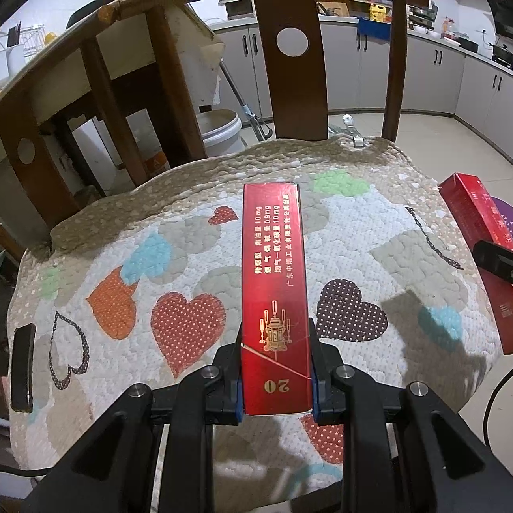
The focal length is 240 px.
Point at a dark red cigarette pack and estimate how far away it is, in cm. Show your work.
Position in the image: (274, 284)
Endpoints: (241, 299), (307, 297)
Size in the image = sqrt((307 - 241)^2 + (299 - 297)^2) = 66 px
Actual size ≈ 2.3 cm
Depth = focal length * actual size / size in the image = 240 * 2.3 / 66 = 8.4 cm
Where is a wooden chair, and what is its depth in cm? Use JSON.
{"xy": [295, 75], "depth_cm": 28.8}
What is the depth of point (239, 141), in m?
0.905
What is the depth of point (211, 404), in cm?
6.6
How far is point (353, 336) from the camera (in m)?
0.217
